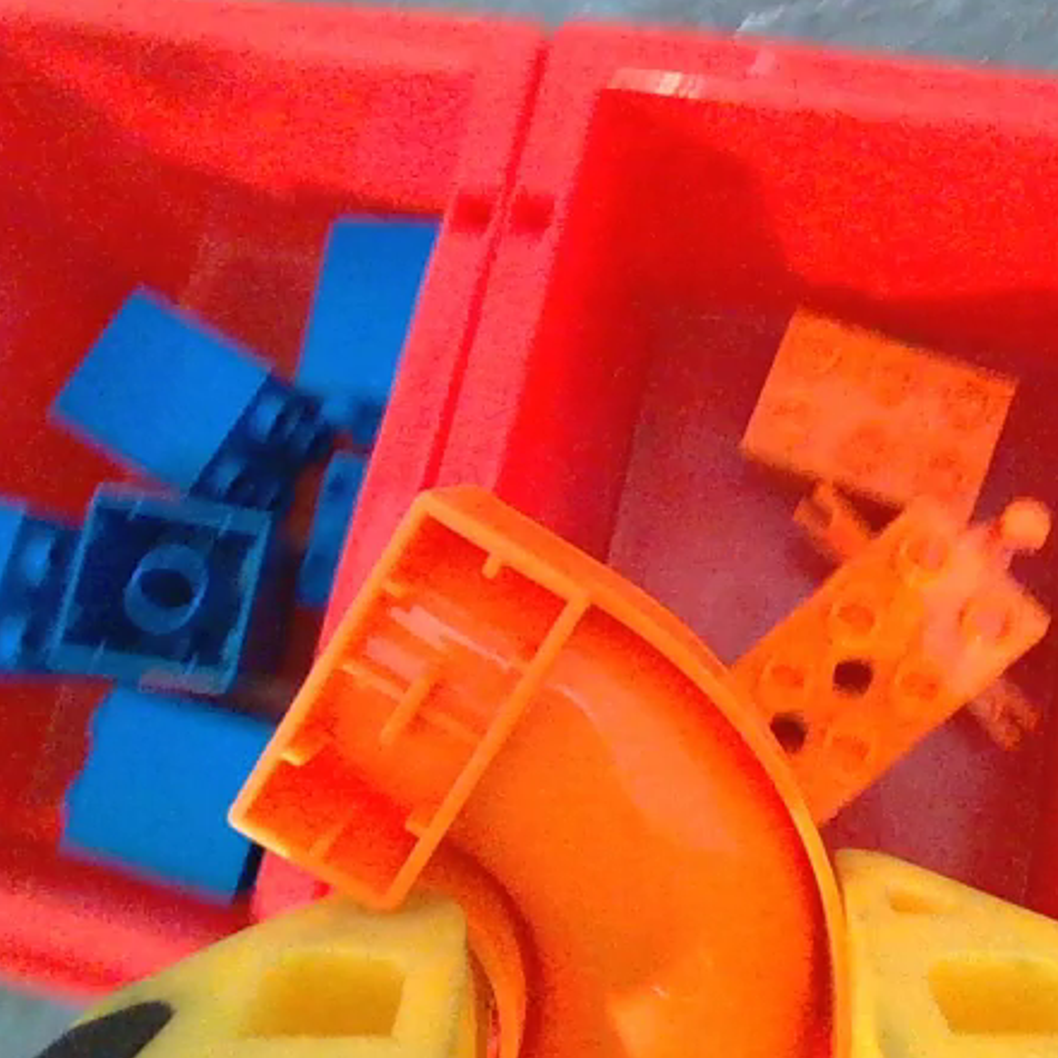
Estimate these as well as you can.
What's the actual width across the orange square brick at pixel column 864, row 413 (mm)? Close to 32mm.
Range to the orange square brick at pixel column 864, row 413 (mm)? It's about 188mm away.
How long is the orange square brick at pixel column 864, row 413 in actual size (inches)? Looks like 1.8in.
